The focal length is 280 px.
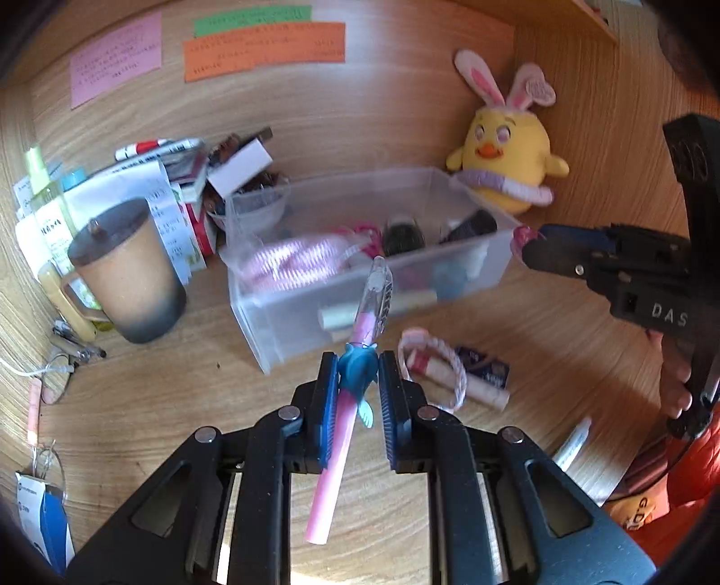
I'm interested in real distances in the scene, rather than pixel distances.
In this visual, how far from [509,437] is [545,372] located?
0.598 feet

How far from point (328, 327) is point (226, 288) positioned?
0.135 m

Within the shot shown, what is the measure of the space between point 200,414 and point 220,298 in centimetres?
12.4

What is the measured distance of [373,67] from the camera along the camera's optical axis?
0.955ft

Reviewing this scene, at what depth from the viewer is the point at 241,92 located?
25.8cm

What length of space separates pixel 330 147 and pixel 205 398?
1.138 feet

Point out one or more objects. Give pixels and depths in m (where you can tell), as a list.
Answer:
- pink pen [342,428]: 0.110 m
- wooden desk [180,405]: 0.169 m
- clear plastic bin [252,306]
- pink bracelet [443,365]
- yellow chick plush [509,149]: 0.309 m
- blue packet [486,369]: 0.194 m

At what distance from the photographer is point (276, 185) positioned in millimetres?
308

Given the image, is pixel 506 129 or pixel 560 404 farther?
pixel 506 129

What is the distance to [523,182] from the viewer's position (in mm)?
315

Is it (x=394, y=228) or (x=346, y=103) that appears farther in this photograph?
(x=346, y=103)

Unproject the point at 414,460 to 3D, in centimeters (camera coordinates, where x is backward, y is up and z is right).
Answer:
(-6.4, -4.6, 1.5)

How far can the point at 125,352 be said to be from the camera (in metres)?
0.195

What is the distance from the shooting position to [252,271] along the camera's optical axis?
0.148m

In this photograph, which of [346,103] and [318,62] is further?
[346,103]

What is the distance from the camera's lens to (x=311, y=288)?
15.9 centimetres

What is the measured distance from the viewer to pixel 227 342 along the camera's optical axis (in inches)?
8.51

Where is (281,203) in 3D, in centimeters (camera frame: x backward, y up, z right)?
(-28.0, 9.4, -8.4)
